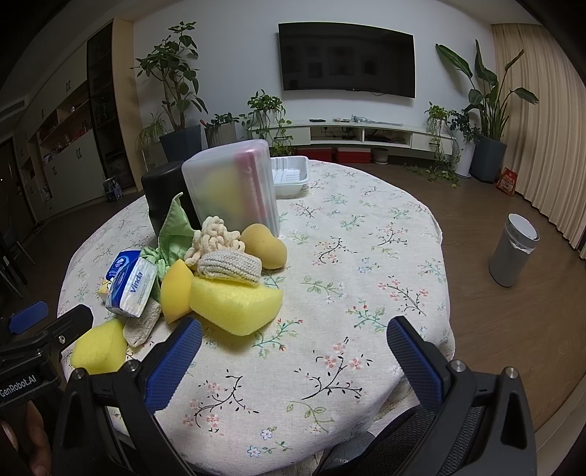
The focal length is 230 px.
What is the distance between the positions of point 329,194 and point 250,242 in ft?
0.714

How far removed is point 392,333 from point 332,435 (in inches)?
3.65

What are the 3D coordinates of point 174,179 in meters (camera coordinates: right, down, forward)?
(-0.152, -0.096, 0.248)

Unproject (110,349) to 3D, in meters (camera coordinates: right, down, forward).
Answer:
(-0.167, 0.086, 0.140)

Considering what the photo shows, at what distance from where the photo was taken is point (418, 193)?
4.836 feet

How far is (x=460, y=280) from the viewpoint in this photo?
799mm

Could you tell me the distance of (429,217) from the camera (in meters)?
0.312

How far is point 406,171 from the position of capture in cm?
183.5

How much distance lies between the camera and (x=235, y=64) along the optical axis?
1515 millimetres

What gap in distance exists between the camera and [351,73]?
61.31 inches

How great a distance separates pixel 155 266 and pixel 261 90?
208.7 cm

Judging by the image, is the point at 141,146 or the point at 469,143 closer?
the point at 469,143

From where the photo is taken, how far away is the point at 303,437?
11.5 cm

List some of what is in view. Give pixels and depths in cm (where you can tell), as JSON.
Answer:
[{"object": "rounded orange sponge", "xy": [263, 246], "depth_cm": 23.6}, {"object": "white tray", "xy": [290, 175], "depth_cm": 47.7}, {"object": "grey bin", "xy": [513, 256]}]

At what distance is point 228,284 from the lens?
0.183 metres

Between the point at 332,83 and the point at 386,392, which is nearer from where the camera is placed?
the point at 386,392

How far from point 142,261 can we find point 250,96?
7.159ft

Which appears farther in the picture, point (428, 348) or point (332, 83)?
point (332, 83)
